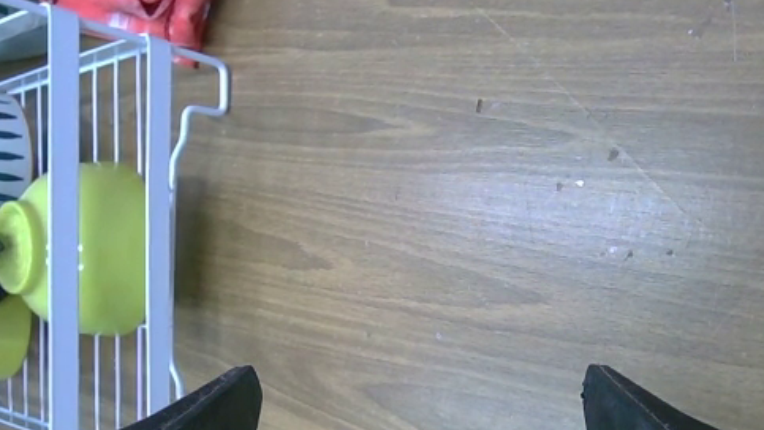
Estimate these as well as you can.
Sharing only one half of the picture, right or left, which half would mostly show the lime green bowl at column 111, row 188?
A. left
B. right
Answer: A
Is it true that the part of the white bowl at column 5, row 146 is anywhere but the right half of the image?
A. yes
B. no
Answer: A
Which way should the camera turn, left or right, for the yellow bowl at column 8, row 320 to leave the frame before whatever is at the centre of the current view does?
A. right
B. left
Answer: A
